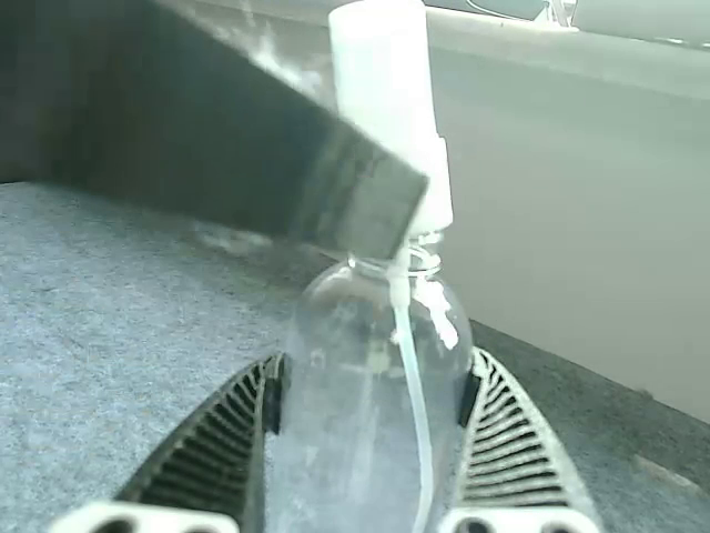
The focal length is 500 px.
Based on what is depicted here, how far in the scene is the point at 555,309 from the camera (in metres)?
0.465

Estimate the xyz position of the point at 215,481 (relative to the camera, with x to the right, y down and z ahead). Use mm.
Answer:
(-25, 35, 82)

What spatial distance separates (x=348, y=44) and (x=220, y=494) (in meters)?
0.077

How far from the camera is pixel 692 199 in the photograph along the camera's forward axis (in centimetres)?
38.7

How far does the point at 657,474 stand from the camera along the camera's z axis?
34.7 centimetres

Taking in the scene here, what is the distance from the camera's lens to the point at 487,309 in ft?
1.646

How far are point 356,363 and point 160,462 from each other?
0.039m

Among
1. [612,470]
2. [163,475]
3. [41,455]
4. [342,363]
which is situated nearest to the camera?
[163,475]

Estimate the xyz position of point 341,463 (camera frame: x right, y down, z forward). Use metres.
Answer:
(-0.006, 0.041, 0.104)

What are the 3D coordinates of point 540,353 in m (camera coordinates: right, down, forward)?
(0.162, 0.081, 0.470)

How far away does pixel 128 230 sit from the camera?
548 mm

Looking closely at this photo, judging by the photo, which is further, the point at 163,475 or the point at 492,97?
the point at 492,97

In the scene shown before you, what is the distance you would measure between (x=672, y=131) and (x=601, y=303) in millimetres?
150

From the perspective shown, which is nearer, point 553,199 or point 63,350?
point 63,350

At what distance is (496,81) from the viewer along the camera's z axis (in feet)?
1.465

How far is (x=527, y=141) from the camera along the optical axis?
0.444 meters

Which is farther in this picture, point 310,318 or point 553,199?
point 553,199

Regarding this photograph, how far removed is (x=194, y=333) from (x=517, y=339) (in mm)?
297

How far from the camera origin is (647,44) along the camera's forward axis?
0.349 metres

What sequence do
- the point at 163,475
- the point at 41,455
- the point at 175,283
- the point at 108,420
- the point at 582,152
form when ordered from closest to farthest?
the point at 163,475, the point at 41,455, the point at 108,420, the point at 582,152, the point at 175,283

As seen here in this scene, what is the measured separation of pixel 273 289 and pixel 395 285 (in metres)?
0.399

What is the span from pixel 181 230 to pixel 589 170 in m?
0.431

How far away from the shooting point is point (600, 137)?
412mm
